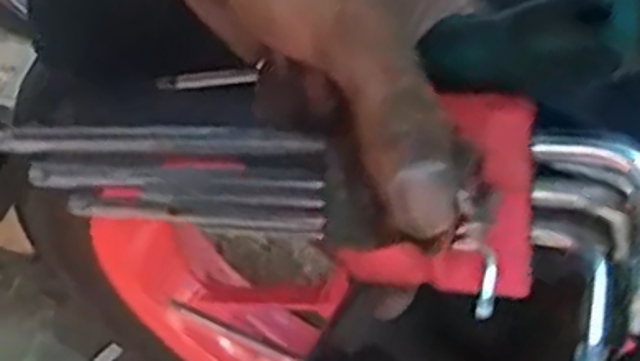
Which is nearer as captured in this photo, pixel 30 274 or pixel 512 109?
pixel 512 109

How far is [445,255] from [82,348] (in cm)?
64.0

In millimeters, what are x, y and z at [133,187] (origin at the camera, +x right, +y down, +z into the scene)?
(-61, 2, 301)

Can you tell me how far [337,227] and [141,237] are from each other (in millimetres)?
377

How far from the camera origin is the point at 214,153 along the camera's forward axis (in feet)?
0.940

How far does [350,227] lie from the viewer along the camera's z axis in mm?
253

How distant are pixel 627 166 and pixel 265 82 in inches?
4.35

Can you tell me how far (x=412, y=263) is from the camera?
25.4cm

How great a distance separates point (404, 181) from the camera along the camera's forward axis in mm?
230

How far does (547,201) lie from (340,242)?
0.182ft

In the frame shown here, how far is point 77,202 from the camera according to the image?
12.11 inches

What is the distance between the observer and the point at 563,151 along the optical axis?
0.244 metres

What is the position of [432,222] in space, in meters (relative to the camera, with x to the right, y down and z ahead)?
(0.027, 0.010, 0.230)

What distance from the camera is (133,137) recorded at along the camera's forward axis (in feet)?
0.972

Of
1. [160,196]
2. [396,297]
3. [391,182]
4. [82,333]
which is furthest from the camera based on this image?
[82,333]

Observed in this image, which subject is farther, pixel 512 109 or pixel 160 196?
pixel 160 196

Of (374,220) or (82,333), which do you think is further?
(82,333)

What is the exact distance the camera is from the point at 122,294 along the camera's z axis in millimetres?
625

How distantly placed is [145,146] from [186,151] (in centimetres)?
1.5

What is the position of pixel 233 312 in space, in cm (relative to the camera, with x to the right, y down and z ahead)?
(-6.3, 9.6, 67.1)

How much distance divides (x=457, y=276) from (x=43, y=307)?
0.656m

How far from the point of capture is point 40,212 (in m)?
0.597

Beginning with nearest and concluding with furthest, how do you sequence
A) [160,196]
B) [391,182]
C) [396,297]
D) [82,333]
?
[391,182] < [396,297] < [160,196] < [82,333]
